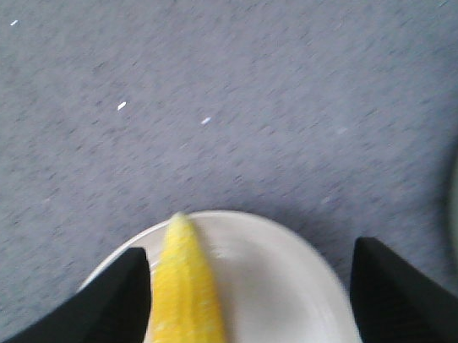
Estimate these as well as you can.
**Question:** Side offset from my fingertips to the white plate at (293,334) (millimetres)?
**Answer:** The lateral shift required before the jaws line up with the white plate at (293,334) is 31 millimeters to the right.

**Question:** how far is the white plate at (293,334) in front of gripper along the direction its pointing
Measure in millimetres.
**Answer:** The fingertips would come level with the white plate at (293,334) after a forward move of 114 millimeters.

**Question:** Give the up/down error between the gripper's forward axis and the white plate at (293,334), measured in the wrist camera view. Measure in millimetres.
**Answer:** To line the gripper up with the white plate at (293,334) in its own frame, it must move 132 millimeters down.

